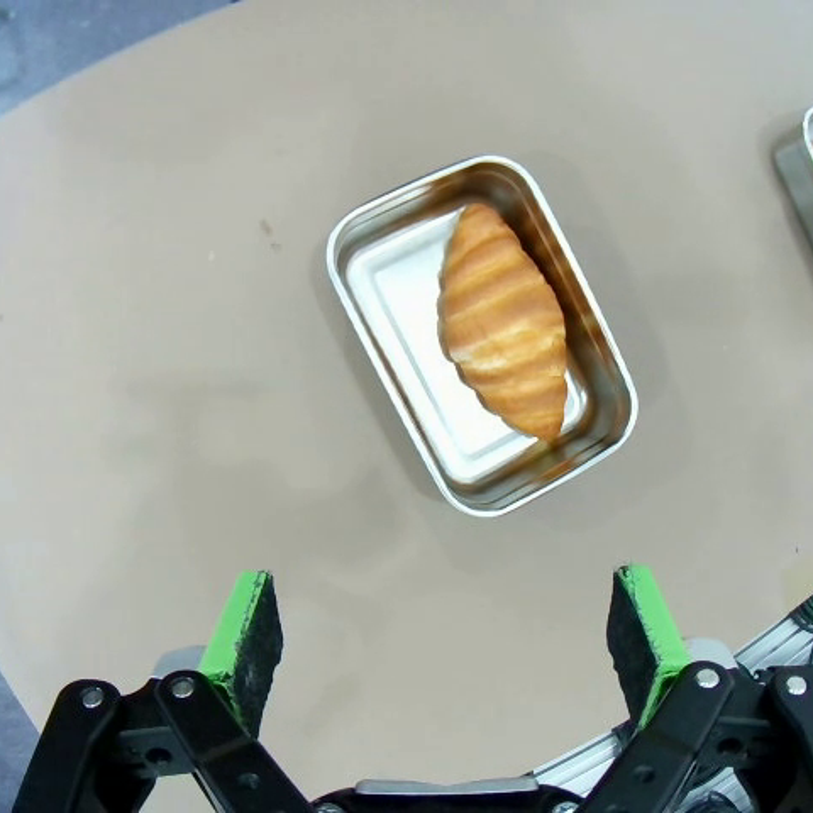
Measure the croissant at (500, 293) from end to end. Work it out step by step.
Real size ≈ 12.1 cm
Edges: (499, 215), (504, 420)
Size in the image = √((504 - 499)² + (420 - 215)²) = 205 px
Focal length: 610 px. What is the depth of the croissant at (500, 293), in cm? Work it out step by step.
Distance from the camera = focal length × real size / size in the image = 610 × 12.1 / 205 = 36.0 cm
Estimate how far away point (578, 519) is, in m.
0.397
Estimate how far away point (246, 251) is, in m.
0.358
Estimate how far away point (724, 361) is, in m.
0.407
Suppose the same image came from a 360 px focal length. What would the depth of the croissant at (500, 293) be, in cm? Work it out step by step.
Distance from the camera = focal length × real size / size in the image = 360 × 12.1 / 205 = 21.2 cm
